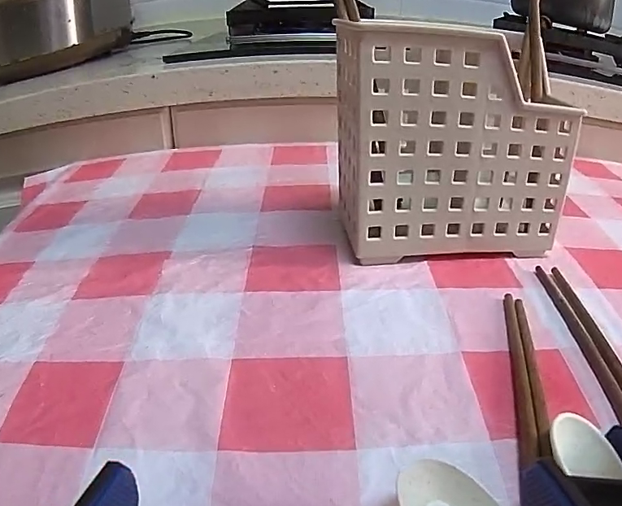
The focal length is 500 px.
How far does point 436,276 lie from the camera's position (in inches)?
11.96

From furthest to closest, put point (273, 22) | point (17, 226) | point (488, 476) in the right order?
point (273, 22) > point (17, 226) > point (488, 476)

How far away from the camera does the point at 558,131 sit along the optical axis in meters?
0.28

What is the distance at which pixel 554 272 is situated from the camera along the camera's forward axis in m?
0.30

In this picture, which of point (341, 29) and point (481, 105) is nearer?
point (481, 105)

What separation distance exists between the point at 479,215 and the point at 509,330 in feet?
0.28

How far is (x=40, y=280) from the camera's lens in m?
0.32

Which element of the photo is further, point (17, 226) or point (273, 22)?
point (273, 22)

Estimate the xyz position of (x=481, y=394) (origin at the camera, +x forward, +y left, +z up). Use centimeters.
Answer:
(21.5, -7.9, -6.3)

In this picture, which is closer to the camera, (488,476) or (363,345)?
(488,476)

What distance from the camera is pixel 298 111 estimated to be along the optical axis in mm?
537

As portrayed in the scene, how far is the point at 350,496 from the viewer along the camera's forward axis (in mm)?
170

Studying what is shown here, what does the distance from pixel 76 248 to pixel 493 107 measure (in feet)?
1.00

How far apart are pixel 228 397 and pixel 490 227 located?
7.74 inches

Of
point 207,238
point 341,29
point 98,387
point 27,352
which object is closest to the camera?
point 98,387

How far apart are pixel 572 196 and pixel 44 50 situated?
30.00 inches

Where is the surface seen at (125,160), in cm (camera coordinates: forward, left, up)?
(54.4, 21.1, 11.0)

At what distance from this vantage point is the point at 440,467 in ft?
0.54

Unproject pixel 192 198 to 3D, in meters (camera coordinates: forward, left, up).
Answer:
(0.428, 0.103, 0.049)

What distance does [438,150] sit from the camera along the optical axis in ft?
0.93

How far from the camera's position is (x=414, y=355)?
9.45 inches

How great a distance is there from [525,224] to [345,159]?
0.13m

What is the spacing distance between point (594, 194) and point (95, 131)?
545 mm
